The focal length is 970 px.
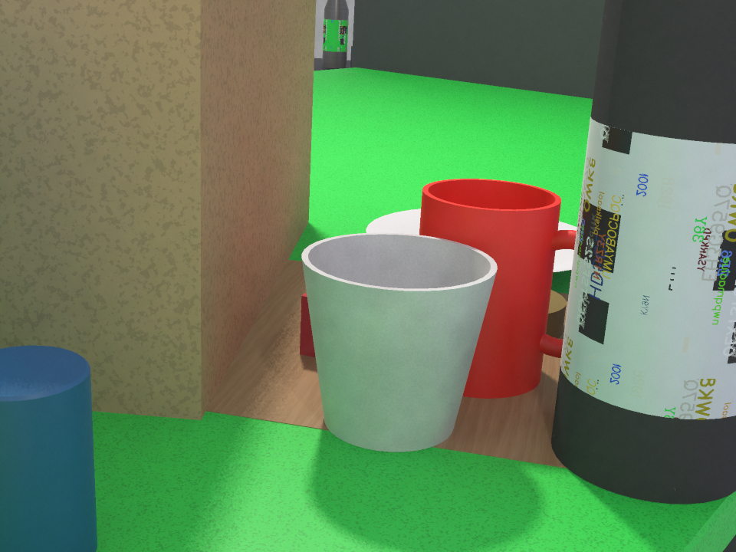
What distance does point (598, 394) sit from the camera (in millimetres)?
415

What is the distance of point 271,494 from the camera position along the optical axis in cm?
40.4

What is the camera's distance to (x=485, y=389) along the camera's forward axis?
0.503m

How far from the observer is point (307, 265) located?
43.2 cm

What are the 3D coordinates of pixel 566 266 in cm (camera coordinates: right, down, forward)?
(14.3, -0.7, 69.6)

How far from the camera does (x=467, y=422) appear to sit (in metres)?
0.478

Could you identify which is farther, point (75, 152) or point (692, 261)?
point (75, 152)

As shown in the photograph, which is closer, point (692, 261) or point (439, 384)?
point (692, 261)

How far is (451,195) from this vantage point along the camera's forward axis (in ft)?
1.763

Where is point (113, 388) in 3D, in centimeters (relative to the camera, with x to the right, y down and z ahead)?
(-12.2, 5.4, 46.4)

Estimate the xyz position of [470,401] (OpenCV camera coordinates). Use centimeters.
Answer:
(5.3, 6.5, 50.1)

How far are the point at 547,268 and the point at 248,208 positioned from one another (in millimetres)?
171

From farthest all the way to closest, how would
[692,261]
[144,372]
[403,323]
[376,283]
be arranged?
1. [376,283]
2. [144,372]
3. [403,323]
4. [692,261]

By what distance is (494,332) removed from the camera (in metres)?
0.494

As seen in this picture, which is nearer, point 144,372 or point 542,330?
point 144,372

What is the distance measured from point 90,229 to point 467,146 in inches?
32.45

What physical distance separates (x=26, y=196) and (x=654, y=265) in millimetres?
276

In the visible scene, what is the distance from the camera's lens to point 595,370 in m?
0.414

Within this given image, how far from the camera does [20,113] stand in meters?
0.427

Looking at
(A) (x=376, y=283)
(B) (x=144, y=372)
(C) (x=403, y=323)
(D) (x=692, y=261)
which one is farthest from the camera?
(A) (x=376, y=283)

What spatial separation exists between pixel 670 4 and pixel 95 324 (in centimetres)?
28.7

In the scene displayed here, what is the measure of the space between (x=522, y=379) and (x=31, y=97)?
0.911 feet

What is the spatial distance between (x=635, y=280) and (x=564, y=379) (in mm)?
67
